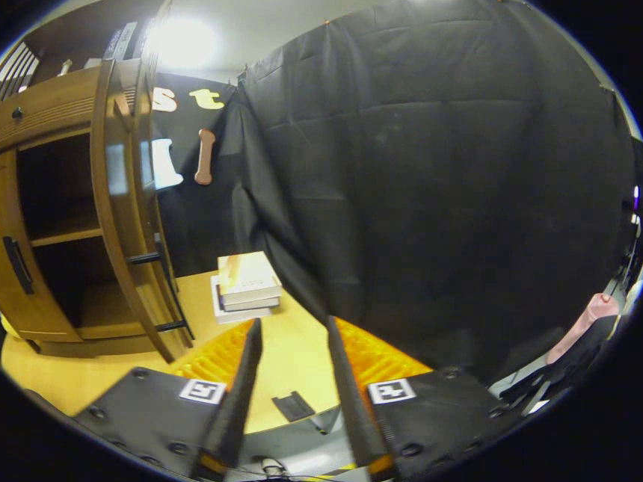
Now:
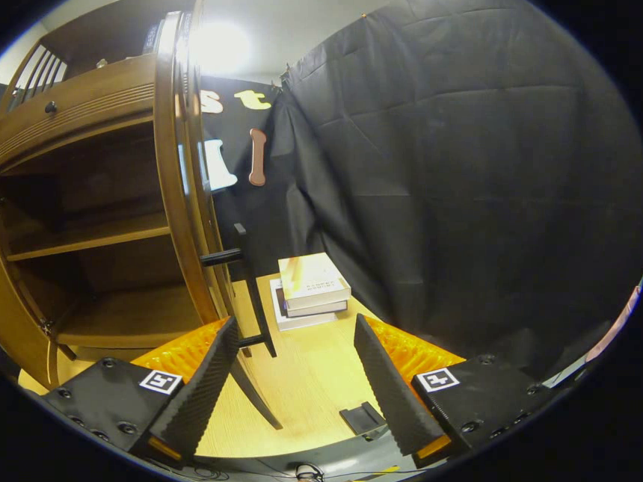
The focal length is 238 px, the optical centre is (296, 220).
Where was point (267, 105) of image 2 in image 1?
[220, 105]
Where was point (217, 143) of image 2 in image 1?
[167, 142]
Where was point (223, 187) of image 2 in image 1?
[168, 186]
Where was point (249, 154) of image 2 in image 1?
[196, 154]
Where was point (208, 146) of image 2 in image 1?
[156, 146]
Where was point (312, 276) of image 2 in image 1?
[248, 274]
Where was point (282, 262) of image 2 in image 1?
[221, 260]
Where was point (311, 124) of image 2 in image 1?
[260, 126]
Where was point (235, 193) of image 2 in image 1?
[181, 191]
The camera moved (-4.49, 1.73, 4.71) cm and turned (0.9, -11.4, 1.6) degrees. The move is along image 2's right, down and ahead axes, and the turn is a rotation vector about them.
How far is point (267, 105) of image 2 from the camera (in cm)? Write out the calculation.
In image 1: (220, 105)
Lens distortion: too large to triangulate
Estimated depth ~ 119.2 cm
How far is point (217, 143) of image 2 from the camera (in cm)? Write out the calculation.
In image 1: (167, 142)
Lens distortion: too large to triangulate
Estimated depth ~ 86.5 cm
